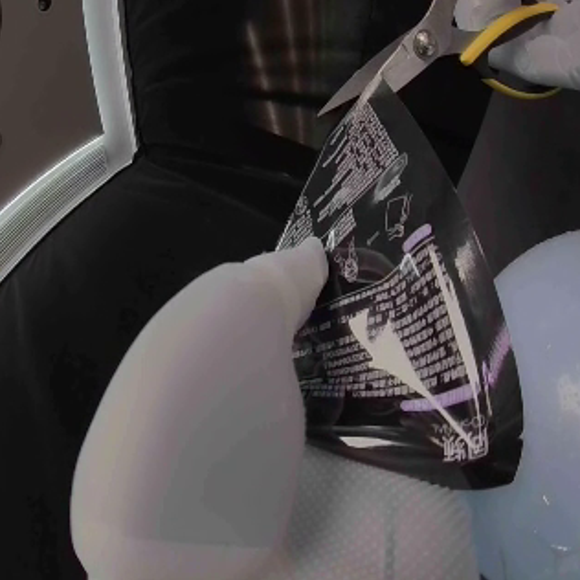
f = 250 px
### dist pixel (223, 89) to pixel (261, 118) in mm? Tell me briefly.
Somewhere around 226 mm.

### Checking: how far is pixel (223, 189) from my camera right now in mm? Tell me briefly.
Estimated at 1237 mm.

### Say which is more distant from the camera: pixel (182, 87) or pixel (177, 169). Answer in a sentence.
Pixel (177, 169) is further.

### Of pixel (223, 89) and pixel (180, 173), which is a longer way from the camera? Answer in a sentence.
I think pixel (180, 173).

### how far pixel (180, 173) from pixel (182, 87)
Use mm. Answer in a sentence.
I'd say 389 mm.

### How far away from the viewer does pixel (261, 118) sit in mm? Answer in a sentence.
Its depth is about 1122 mm.

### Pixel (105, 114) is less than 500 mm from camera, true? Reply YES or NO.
NO

